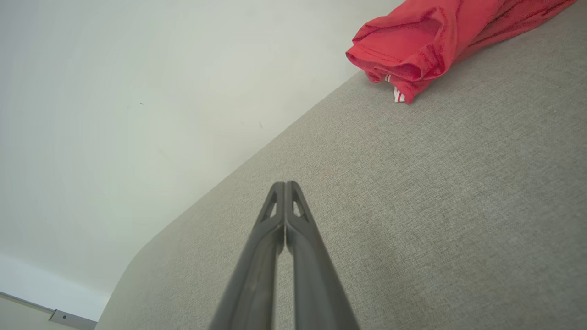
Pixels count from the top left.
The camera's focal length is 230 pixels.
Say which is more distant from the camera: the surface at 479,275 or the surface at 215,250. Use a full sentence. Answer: When the surface at 479,275 and the surface at 215,250 are compared by camera distance, the farther is the surface at 215,250.
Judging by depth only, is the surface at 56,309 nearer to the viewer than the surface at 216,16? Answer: no
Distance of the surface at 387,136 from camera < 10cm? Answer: no
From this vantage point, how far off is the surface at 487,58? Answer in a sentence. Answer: The distance between the camera and the surface at 487,58 comes out to 21.9cm.
